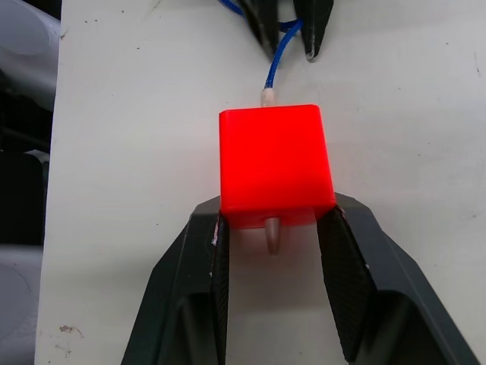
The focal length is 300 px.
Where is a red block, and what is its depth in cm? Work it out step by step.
Pixel: (275, 166)
Endpoints: (220, 170), (329, 163)
Span in pixels = sqrt((329 - 220)**2 + (170 - 163)**2) = 109 px
Real span ~ 2.8 cm
Depth = focal length * real span / span in pixels = 300 * 2.8 / 109 = 7.7 cm
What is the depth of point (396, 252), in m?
0.063
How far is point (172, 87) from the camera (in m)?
0.114
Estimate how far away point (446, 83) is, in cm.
11.1
